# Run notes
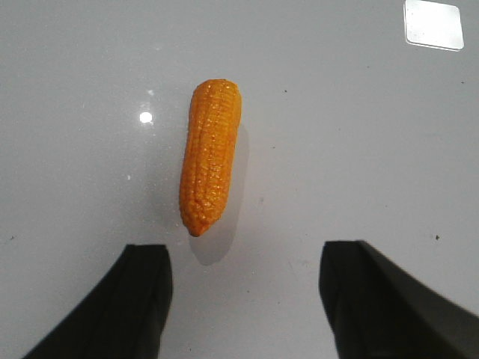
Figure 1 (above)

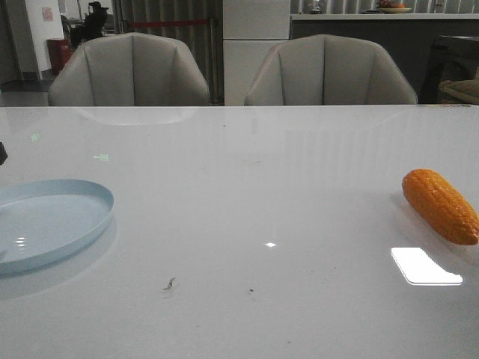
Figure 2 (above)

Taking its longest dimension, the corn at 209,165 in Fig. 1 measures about 13.2 centimetres.
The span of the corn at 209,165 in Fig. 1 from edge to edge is 4.0 centimetres.
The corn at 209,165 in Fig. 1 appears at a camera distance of 28.3 centimetres.
